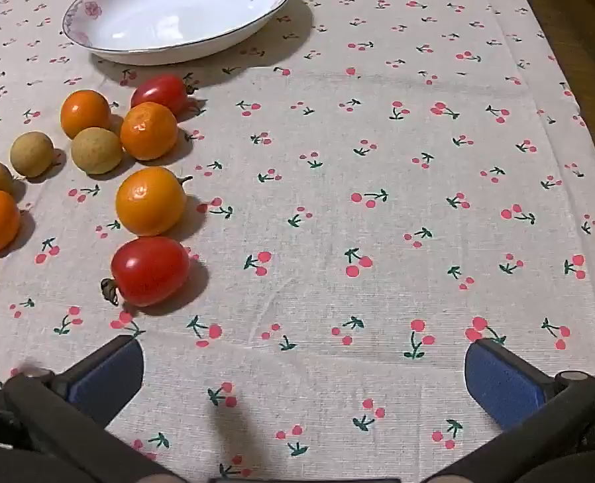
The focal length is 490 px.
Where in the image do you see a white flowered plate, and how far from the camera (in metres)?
(181,9), 0.389 metres

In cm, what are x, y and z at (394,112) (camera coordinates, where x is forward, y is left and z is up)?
(30.3, -6.2, 8.2)

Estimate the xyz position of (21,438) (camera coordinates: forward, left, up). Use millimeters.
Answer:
(74, 49, -35)

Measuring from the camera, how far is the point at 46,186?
272 mm

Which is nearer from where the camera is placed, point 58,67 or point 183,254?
point 183,254

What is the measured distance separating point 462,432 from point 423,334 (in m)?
0.05

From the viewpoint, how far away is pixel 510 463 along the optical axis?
6.1cm

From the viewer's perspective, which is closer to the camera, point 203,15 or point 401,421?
point 401,421

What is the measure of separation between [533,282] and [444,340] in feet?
0.19

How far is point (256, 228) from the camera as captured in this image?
0.25 meters

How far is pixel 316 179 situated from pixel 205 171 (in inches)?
2.50

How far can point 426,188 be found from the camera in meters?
0.26

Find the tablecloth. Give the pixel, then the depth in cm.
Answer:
[432,165], 27.4 cm

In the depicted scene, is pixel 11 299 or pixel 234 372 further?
pixel 11 299

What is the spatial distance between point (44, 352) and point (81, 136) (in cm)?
12.6

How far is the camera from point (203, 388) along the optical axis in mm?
199

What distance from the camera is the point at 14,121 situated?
31.2 cm

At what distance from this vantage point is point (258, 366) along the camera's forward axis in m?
0.21

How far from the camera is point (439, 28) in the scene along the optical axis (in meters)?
0.37
